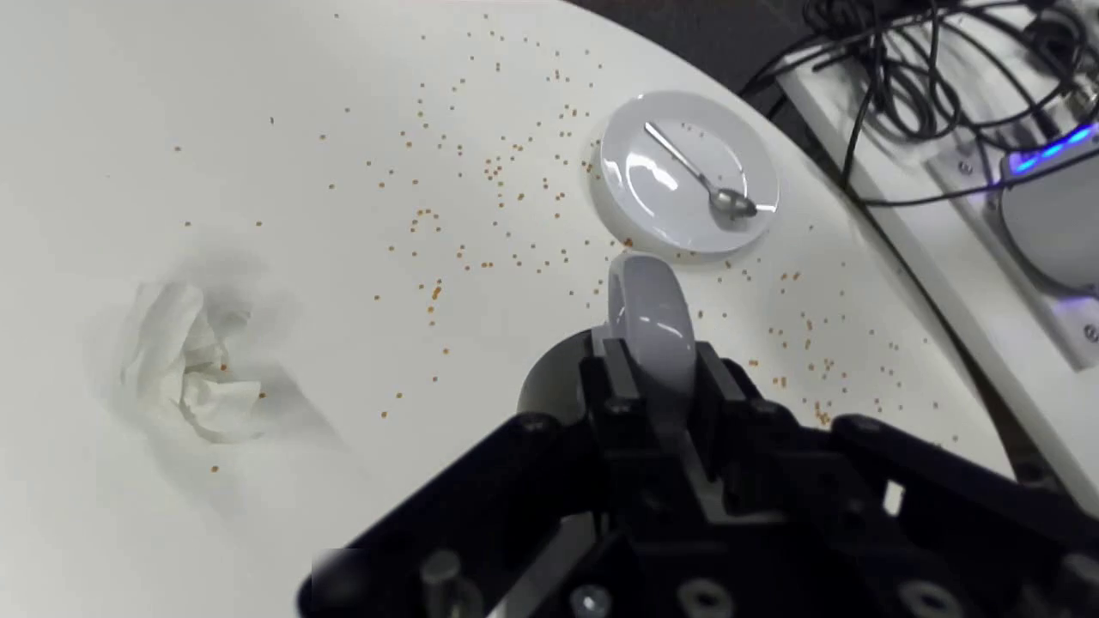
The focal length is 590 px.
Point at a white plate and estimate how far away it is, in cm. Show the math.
Pixel: (635, 215)
Endpoints: (596, 145), (778, 212)
Size in pixels = √((778 - 596)² + (212 - 145)²) = 194 px
True size ≈ 19.5 cm
Depth = focal length · true size / size in pixels = 590 · 19.5 / 194 = 59.3 cm
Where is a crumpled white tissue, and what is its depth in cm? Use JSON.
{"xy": [184, 370], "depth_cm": 41.6}
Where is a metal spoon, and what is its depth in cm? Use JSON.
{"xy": [683, 160], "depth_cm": 59.9}
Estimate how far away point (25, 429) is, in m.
0.408
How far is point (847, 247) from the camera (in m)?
0.605
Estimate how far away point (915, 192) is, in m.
0.612
